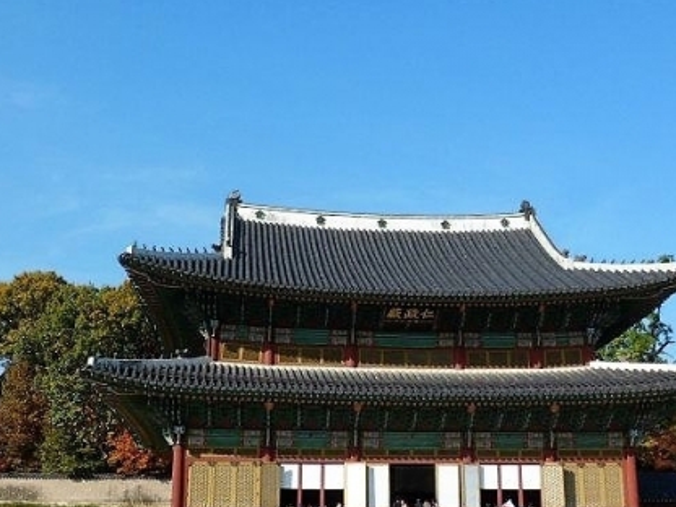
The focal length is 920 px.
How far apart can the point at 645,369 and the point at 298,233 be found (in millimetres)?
17483

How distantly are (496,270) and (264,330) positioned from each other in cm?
1097

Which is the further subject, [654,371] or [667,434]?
[667,434]

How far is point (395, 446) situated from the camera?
1403 inches

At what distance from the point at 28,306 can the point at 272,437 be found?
42206 millimetres

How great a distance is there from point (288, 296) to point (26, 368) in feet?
116

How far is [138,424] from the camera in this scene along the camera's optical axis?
128ft

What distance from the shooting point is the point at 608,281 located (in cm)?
3721

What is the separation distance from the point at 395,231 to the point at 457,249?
11.7 ft

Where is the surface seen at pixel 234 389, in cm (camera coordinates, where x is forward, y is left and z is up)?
(3285, 365, -483)

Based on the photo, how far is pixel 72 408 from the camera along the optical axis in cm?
5858

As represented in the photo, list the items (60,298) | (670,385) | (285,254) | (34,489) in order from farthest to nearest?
(60,298)
(34,489)
(285,254)
(670,385)

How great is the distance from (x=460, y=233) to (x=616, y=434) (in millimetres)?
14262

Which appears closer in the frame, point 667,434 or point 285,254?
point 285,254

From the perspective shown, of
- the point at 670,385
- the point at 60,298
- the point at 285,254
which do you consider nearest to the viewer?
the point at 670,385

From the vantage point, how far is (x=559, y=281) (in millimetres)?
38379

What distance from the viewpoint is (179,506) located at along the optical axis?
3329 cm

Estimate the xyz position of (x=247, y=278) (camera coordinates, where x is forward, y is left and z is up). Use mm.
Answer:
(36395, 3531, -1008)

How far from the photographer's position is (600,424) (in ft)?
117

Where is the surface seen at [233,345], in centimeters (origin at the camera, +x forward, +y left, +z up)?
(3713, 419, -370)

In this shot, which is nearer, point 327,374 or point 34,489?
point 327,374

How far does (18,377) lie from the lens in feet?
209

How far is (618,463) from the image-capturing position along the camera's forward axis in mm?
35545
